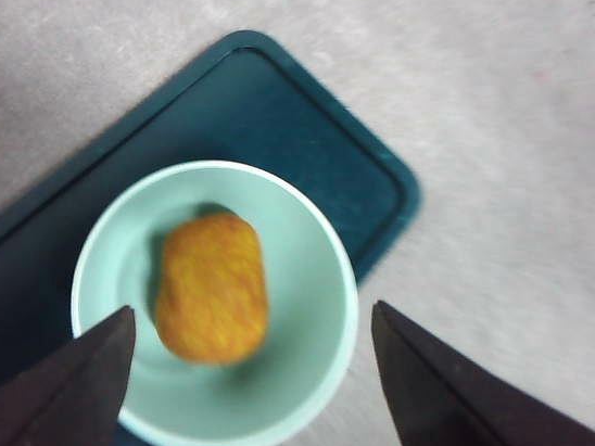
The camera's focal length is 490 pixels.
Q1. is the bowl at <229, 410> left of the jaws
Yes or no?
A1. yes

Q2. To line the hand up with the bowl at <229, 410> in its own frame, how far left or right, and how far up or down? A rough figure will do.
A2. 1 centimeter left and 9 centimeters down

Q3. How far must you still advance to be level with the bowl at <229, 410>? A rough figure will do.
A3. approximately 7 centimeters

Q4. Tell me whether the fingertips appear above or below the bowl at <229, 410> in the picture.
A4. above

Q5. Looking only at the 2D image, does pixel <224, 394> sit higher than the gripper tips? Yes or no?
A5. no

